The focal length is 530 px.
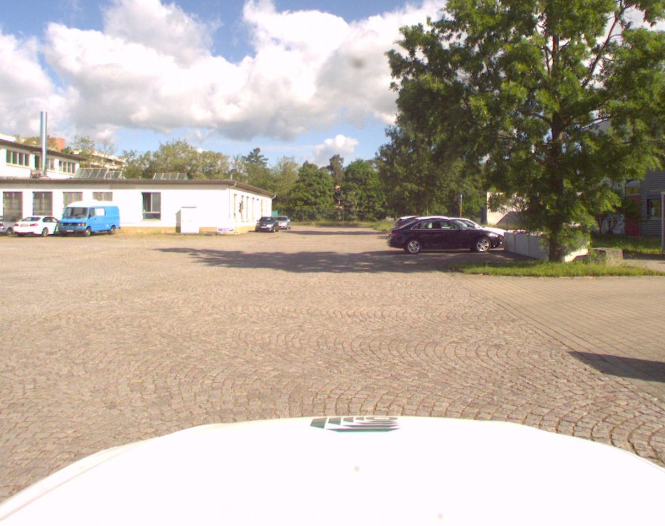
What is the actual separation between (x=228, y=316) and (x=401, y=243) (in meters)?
14.5

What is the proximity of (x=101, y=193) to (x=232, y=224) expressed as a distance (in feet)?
36.6

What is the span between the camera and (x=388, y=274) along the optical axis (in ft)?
46.7

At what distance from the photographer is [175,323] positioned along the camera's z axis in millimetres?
7768

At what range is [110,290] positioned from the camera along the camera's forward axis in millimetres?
11118

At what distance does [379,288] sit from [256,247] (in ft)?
59.1

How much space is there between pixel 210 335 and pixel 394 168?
36873 mm

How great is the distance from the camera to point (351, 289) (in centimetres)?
1122

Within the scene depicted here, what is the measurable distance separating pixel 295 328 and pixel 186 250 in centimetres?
1951

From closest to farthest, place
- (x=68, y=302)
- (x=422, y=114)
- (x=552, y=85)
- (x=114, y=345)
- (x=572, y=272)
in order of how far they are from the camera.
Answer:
(x=114, y=345) < (x=68, y=302) < (x=552, y=85) < (x=572, y=272) < (x=422, y=114)

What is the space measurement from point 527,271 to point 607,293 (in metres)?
3.22

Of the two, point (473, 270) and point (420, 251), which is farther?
point (420, 251)

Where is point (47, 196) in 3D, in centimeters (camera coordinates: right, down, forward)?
(-2273, -534, 4307)

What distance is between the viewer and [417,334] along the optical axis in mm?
6945

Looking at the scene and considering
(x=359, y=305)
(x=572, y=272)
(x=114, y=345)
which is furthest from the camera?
(x=572, y=272)

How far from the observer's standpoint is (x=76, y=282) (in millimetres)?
12427

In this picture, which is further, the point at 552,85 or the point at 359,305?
the point at 552,85

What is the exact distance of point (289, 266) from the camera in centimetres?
1674

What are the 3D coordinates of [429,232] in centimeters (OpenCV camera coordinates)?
(396, -126, 2164)

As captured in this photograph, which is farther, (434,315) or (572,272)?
(572,272)

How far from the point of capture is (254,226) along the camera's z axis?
53.7 metres

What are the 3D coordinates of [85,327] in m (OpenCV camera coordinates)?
(-3.42, 0.86, 7.63)

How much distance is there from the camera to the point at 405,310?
8.70 metres
